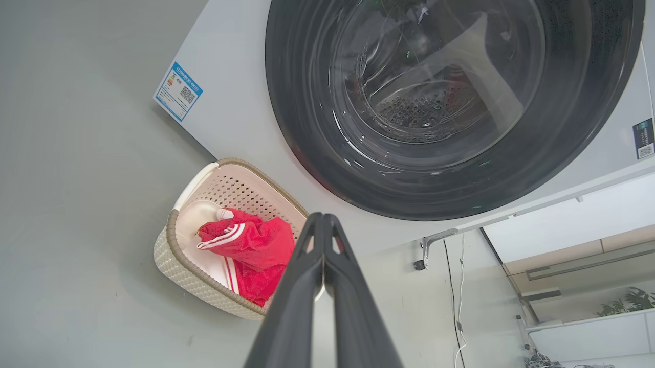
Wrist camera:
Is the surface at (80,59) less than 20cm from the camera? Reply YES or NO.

NO

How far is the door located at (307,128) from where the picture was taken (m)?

approximately 0.406m

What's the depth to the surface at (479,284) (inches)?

approximately 75.4in

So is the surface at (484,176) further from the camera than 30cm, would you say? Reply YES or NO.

YES

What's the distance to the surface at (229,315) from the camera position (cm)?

approximately 45.0cm

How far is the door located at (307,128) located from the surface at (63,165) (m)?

approximately 0.371m

